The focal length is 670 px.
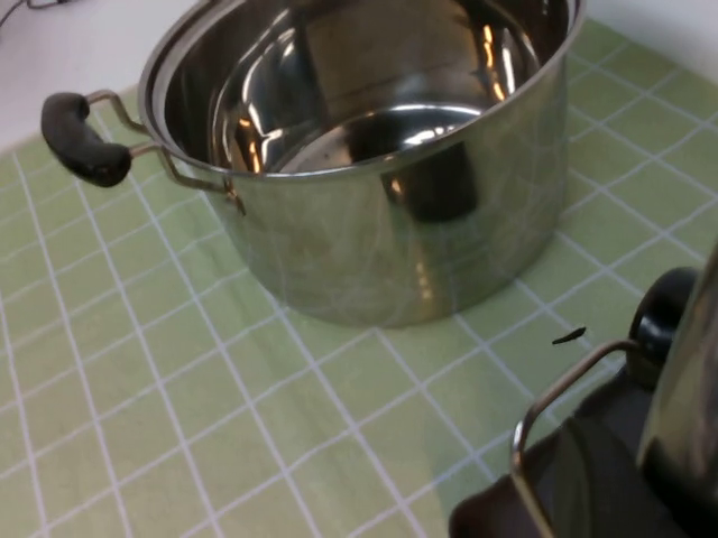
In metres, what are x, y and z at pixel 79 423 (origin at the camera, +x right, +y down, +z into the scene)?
(-0.159, 0.079, 0.395)

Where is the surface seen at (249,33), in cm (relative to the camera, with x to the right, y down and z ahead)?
(-6.6, -16.3, 43.5)

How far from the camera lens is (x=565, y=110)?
1.118 ft

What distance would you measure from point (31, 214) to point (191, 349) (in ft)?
0.762

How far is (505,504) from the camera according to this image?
29.8cm

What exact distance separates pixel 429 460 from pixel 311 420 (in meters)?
0.068

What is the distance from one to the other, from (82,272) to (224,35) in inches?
7.72

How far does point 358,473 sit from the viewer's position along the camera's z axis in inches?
13.10

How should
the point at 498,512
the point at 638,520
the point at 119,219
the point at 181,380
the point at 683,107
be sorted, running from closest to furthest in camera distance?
1. the point at 638,520
2. the point at 498,512
3. the point at 181,380
4. the point at 683,107
5. the point at 119,219

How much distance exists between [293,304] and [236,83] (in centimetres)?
15.4

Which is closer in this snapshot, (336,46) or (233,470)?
(233,470)

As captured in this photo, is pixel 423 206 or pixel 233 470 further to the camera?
pixel 233 470

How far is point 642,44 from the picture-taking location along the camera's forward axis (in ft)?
1.659

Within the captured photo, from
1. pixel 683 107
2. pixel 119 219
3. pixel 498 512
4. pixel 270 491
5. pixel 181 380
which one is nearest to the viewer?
pixel 498 512

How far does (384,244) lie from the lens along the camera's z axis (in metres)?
0.327

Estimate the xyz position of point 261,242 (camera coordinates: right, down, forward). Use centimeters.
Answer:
(-4.7, -2.3, 34.8)

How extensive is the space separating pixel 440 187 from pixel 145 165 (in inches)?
13.31

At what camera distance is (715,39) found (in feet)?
1.516

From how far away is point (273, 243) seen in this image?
0.343 metres

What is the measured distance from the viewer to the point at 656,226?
1.288 ft

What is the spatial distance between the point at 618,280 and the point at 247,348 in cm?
21.6

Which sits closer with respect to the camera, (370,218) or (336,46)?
(370,218)

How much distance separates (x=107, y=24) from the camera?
768 mm
